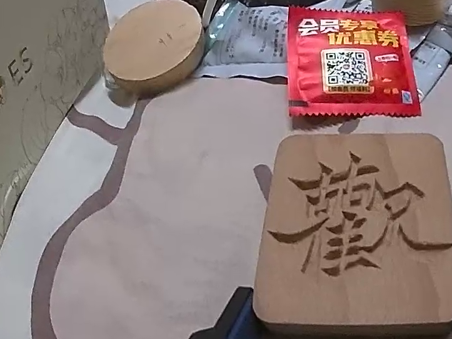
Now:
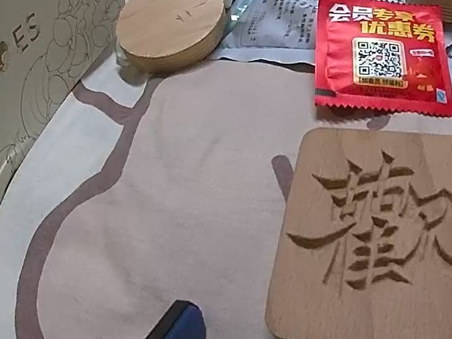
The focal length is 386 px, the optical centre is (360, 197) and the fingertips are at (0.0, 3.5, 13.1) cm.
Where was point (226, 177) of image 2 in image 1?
[213, 186]
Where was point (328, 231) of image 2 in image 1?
[305, 226]
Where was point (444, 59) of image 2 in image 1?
[408, 62]
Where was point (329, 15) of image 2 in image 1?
[298, 30]
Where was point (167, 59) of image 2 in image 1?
[152, 80]
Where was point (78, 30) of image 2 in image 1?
[68, 59]
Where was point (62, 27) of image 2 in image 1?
[53, 58]
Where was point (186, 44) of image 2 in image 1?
[170, 65]
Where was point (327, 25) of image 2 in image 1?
[297, 40]
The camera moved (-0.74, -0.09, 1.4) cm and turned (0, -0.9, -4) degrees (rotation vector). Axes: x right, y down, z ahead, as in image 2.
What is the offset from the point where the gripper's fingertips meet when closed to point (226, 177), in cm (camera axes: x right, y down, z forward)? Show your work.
Match in image 1: (213, 186)
Lens distortion: small
With the camera's turn undone = (213, 186) rotated by (0, 0.9, 4) degrees = (221, 176)
Shift in x = 221 - 226 = -5 px, too small to triangulate
Depth by eye ≈ 13.6 cm
Right of the camera ≈ -5.0 cm
Down from the camera ≈ -0.8 cm
From the fingertips = (right, down, depth) - fingertips = (-5.0, -0.8, 13.6) - (0.0, 3.5, 13.1) = (-5.0, -4.3, 0.5) cm
If I closed now, would that point be between the fingertips? no
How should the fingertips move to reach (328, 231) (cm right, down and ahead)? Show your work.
Match in image 1: (305, 226)
Lens distortion: small
With the camera's turn undone = (305, 226) rotated by (0, 0.9, 4) degrees = (309, 222)
Shift in x = 309 - 328 = -19 px
Pixels from centre = 309 - 360 = -51 px
Depth = (focal length × move right - pixels from centre × move ahead) / shift = (386 × (-0.74) - (-51) × 1.4) / (-19) = (-285.64 - (-71.4)) / (-19) = -214.24 / (-19) = 11.3 cm
Right of the camera = (x - centre x) × depth / focal length = (328 - 360) × 11.3 / 386 = -0.9 cm
Down from the camera = (y - centre y) × depth / focal length = (231 - 197) × 11.3 / 386 = 1.0 cm
From the fingertips = (right, down, depth) - fingertips = (-0.9, 1.0, 11.3) - (0.0, 3.5, 13.1) = (-0.9, -2.5, -1.8) cm
If I closed now, would that point be between the fingertips? no
